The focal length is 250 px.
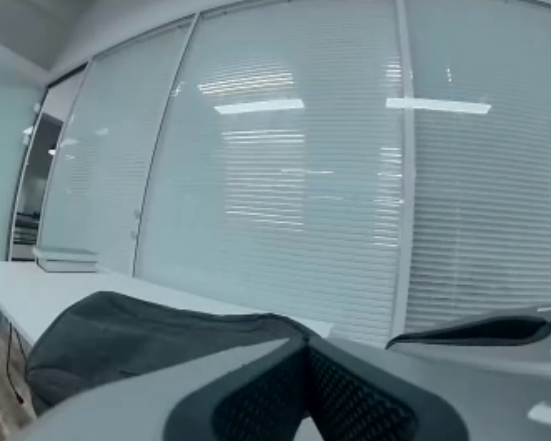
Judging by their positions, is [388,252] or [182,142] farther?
[182,142]

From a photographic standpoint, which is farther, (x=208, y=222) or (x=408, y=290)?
(x=208, y=222)

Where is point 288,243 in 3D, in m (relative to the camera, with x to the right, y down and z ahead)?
(0.046, 0.083, 0.882)

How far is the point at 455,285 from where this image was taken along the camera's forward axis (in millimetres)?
668

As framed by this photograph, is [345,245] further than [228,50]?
No

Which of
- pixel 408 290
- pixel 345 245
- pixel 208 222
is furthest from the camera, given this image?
pixel 208 222

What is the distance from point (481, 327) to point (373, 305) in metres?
0.70

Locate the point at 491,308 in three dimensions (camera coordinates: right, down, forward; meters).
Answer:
(0.689, 0.292, 0.612)

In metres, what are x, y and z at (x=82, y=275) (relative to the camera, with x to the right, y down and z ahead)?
(-0.786, 0.219, 0.895)

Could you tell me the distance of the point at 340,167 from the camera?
862 mm

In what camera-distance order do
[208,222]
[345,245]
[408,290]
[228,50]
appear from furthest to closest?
[228,50] > [208,222] > [345,245] > [408,290]

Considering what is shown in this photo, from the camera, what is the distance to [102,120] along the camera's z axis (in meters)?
1.41

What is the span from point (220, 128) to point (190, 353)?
3.028 ft

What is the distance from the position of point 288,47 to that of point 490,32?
3.070ft

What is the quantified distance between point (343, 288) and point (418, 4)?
1.33 meters

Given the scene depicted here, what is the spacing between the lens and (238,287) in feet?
3.02

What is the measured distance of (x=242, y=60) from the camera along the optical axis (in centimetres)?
109.6

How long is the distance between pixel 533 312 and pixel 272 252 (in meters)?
0.82

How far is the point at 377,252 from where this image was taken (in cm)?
77.8

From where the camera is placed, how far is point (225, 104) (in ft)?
3.53

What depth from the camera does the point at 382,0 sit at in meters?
0.92

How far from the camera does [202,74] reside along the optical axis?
3.824ft

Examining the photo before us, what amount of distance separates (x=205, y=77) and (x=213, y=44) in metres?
0.24
